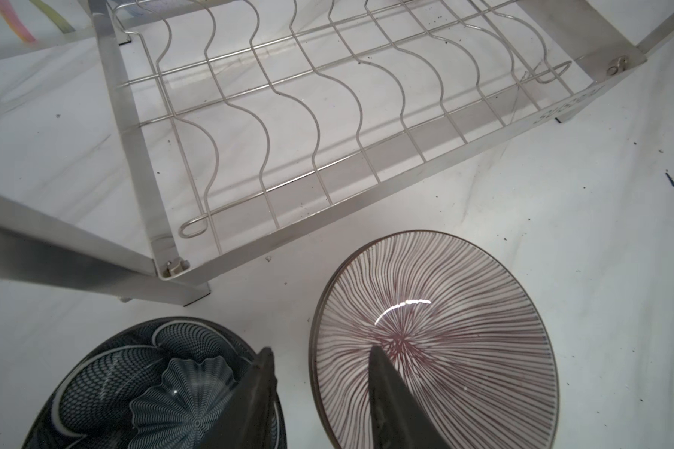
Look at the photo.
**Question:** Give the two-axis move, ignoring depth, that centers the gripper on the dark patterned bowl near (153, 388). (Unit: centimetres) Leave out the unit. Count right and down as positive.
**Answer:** [-9.9, +6.4]

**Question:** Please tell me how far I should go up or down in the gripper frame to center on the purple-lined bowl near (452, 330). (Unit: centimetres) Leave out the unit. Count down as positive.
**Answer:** +4.6

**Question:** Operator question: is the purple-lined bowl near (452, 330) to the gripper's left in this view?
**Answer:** no

